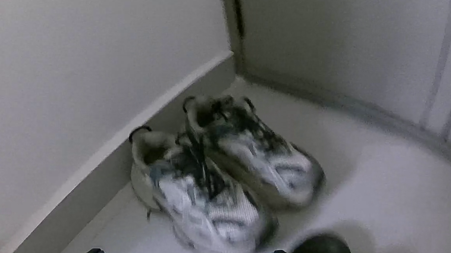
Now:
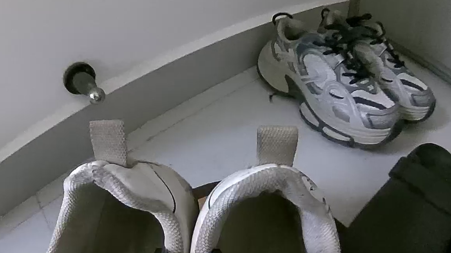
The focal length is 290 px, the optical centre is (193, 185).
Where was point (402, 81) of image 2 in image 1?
[277, 168]
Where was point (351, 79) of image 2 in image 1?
[206, 198]
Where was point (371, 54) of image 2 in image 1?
[238, 147]
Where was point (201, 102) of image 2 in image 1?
[91, 231]
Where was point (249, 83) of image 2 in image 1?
[130, 200]
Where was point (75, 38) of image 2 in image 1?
out of view
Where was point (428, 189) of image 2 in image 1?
out of view
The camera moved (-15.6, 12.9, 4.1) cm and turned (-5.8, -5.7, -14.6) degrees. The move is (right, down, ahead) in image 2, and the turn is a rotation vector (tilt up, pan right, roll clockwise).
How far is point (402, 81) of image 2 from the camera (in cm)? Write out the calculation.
Same point in image 1: (277, 168)
Lens distortion: too large to triangulate
Estimated depth ≈ 33.1 cm
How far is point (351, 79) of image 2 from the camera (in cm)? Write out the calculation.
Same point in image 1: (206, 198)
Lens distortion: too large to triangulate
Estimated depth ≈ 31.9 cm
